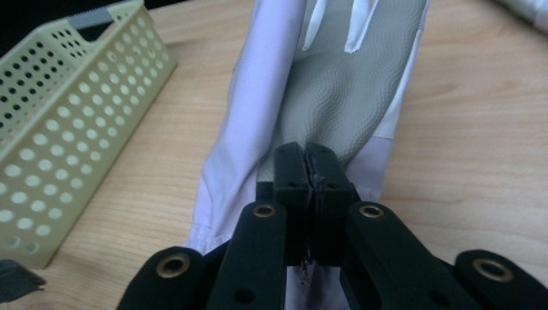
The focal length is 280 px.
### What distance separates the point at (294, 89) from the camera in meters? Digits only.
0.147

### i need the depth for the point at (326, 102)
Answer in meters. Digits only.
0.136

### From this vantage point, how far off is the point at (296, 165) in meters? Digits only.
0.093

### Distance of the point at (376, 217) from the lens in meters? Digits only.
0.071

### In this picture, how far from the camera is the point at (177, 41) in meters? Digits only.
0.409

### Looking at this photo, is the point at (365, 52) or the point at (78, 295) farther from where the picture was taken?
point at (78, 295)

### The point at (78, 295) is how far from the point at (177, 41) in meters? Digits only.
0.336

